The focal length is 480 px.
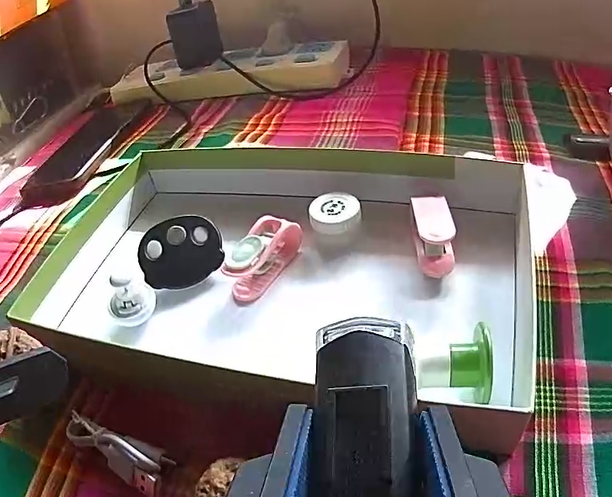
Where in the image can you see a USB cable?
[117, 452]

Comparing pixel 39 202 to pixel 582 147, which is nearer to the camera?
pixel 582 147

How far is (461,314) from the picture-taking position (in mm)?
206

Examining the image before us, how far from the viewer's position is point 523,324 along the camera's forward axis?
0.581 ft

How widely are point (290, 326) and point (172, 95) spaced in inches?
13.49

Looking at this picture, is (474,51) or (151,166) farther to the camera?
(474,51)

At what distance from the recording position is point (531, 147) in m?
0.309

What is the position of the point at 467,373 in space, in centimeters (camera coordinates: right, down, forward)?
(5.7, 4.4, 15.8)

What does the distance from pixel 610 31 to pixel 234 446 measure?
1.716 feet

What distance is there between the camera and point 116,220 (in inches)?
11.33

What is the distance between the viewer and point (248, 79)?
1.430 feet

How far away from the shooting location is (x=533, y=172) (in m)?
0.285

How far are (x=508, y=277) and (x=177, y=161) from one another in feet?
0.697

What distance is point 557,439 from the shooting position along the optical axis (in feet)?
0.504

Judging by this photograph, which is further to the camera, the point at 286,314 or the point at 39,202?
the point at 39,202

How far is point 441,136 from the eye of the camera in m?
0.330

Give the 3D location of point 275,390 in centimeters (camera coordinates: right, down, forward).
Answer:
(-1.1, 5.0, 16.3)

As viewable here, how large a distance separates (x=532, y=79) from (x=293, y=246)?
0.319 metres
